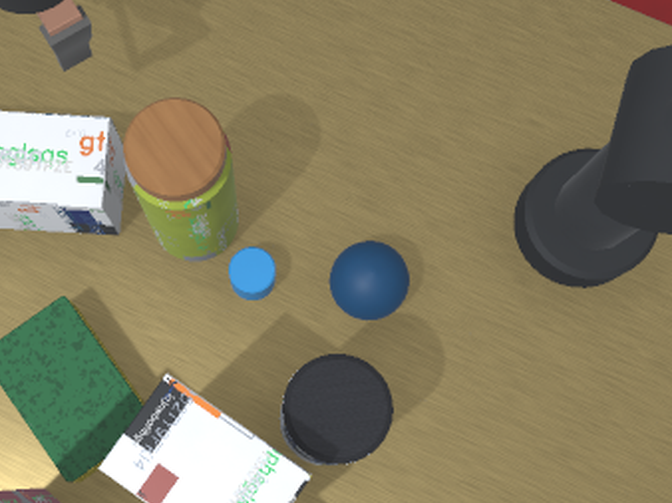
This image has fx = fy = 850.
Operator: What's the distance between the box at [20, 169] and the can at [336, 410]? Tell me briefly.
Robot: Somewhere around 27.3 centimetres.
Operator: Tell me the distance from the viewpoint to the box at [20, 169]. Answer in a sentence.
Robot: It's about 57.3 centimetres away.
Operator: At what distance from the camera does the can at [336, 410] appear? Answer in a sentence.
Robot: I'd say 49.5 centimetres.
Operator: What's the camera's distance to the spot at [100, 130]? Answer in a sentence.
Robot: It's roughly 58.4 centimetres from the lens.
